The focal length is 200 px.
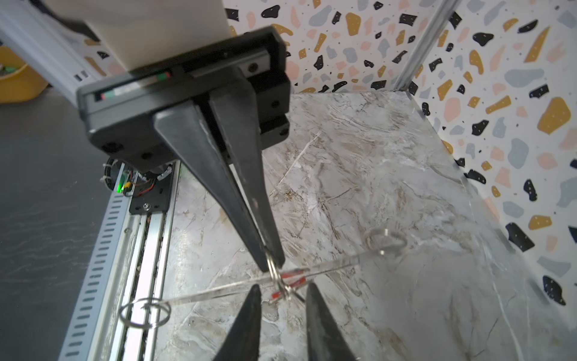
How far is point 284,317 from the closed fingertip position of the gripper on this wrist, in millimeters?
300

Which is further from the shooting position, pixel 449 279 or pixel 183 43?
pixel 449 279

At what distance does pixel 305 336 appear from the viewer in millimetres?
331

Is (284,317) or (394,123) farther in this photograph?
(394,123)

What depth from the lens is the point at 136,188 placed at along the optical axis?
427 millimetres

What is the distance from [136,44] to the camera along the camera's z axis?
0.084 m

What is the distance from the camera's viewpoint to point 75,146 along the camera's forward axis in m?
0.475

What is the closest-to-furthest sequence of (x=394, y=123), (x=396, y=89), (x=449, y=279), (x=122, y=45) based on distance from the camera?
1. (x=122, y=45)
2. (x=449, y=279)
3. (x=394, y=123)
4. (x=396, y=89)

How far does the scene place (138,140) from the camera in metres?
0.096

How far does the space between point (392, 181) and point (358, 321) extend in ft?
1.008

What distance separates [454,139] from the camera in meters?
0.580

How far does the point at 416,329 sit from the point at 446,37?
71.2cm

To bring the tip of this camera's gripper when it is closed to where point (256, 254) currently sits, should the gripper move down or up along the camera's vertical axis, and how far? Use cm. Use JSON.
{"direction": "up", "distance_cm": 2.0}

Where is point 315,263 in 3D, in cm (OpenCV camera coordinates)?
(6.1, 15.3, 39.1)

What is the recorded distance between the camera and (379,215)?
453 mm

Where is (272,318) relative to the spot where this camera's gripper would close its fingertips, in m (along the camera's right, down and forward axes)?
(-0.018, 0.169, 0.246)

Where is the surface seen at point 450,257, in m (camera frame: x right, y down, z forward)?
(0.345, 0.154, 0.419)

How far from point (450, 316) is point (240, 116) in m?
0.496

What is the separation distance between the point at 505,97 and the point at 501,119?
45 millimetres

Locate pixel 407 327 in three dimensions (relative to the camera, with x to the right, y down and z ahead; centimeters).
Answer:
(21.4, 24.1, 35.0)

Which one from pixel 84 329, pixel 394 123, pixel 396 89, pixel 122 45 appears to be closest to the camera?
pixel 122 45

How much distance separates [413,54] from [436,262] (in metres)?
0.599

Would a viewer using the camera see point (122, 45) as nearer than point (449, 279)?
Yes

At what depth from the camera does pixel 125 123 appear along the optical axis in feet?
0.282

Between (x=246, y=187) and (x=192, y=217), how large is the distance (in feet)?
1.229

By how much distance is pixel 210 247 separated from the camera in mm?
388

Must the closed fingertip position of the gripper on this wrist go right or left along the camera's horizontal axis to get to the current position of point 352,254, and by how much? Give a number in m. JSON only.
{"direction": "right", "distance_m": 0.139}
